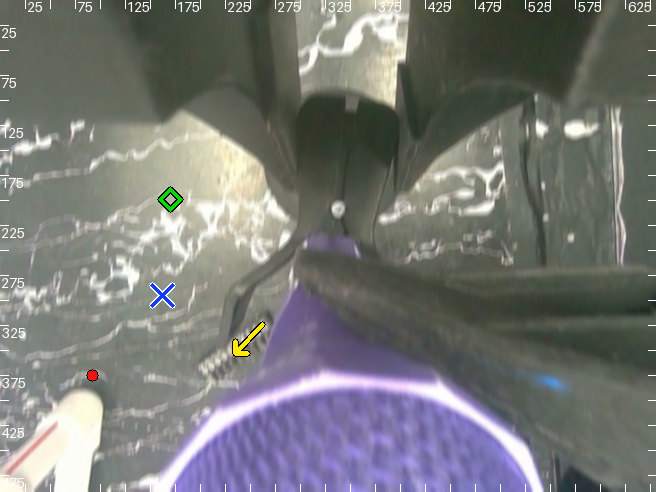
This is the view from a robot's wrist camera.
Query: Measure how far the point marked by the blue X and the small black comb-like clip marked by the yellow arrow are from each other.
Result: about 76 millimeters
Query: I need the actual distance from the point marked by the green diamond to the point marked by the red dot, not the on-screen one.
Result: about 166 millimeters
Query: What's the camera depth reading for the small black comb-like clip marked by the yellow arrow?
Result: about 370 millimeters
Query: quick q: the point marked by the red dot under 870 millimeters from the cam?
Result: yes
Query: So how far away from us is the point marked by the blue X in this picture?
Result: about 367 millimeters
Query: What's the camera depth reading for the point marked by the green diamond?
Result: about 353 millimeters
